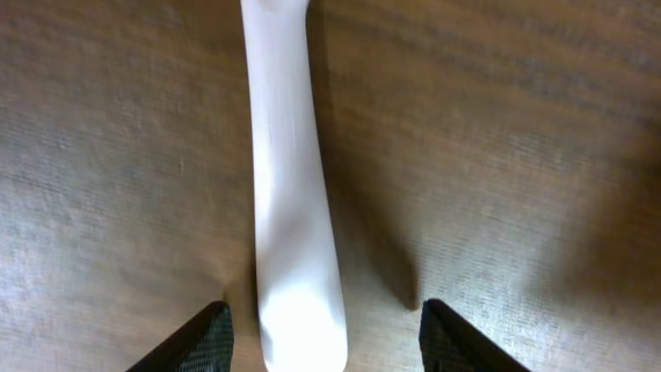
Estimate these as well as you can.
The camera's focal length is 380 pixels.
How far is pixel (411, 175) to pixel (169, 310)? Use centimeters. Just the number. 7.0
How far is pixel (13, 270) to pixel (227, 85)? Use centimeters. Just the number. 7.0
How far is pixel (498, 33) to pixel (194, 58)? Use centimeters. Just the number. 6.5
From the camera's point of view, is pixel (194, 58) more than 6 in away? no
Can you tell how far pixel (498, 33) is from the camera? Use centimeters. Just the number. 8.1
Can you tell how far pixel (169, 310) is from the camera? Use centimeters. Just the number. 9.7
